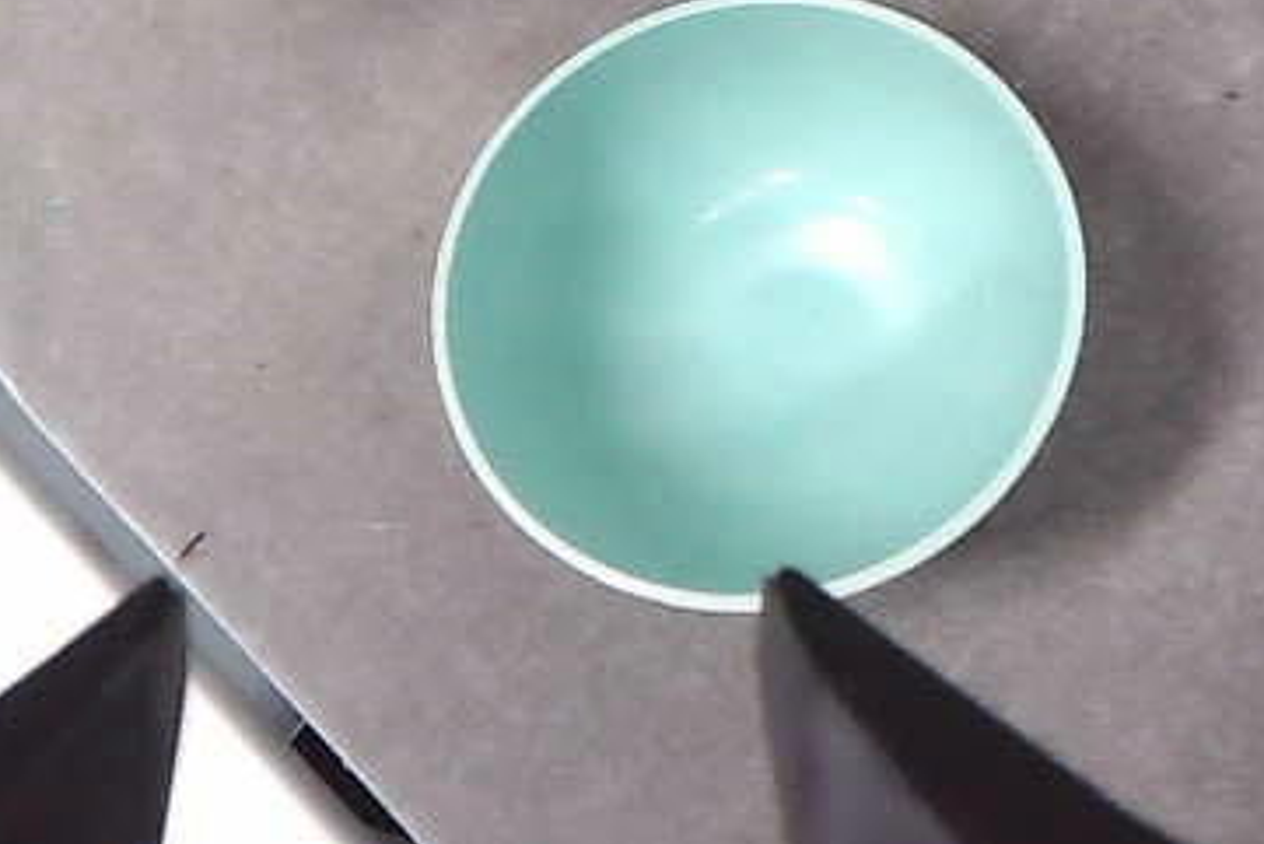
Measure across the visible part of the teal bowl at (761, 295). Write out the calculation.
Actual span ≈ 11.7 cm
Edges: (435, 354), (1080, 243)
Span in the image = √((1080 − 435)² + (354 − 243)²) = 654 px
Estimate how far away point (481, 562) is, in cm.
34.9
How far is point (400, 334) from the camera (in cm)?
37.5
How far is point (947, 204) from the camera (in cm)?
31.5
